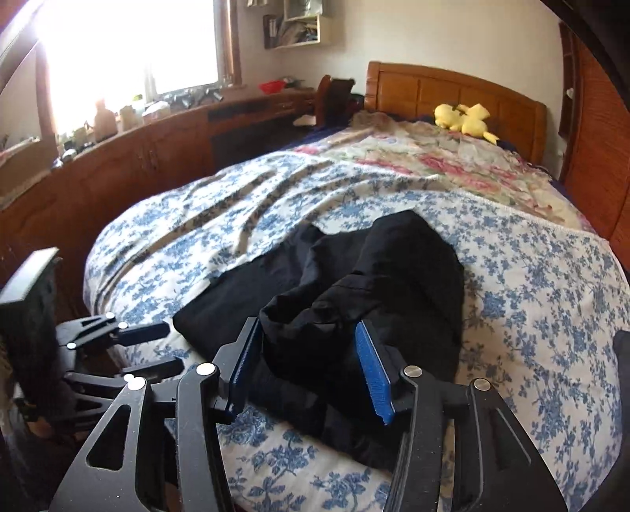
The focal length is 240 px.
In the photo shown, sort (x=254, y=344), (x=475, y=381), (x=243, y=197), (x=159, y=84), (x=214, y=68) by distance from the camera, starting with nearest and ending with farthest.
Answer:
(x=475, y=381), (x=254, y=344), (x=243, y=197), (x=159, y=84), (x=214, y=68)

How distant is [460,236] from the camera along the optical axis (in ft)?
1.451

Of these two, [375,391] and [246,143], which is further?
[246,143]

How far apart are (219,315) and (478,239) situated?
0.511 meters

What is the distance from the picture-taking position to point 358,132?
3.774 ft

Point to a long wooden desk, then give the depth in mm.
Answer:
(157,145), 861 mm

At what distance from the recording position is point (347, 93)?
1301 mm

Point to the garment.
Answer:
[374, 284]

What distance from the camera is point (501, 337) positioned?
0.250m

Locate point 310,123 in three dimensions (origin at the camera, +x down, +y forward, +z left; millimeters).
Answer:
(-941, 1473, -16)

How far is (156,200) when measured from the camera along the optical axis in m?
0.576

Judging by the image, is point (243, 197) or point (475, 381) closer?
point (475, 381)

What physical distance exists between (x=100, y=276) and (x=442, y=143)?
1.588 meters

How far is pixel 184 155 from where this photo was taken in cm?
100.9

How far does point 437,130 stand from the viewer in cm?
119.0

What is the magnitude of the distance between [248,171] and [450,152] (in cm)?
104.1

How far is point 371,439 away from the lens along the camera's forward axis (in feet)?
0.524

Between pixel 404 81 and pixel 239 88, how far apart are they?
4.147 ft

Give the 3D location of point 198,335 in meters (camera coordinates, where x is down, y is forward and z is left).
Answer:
(0.079, 0.231, 0.116)

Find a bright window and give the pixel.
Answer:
[126,43]
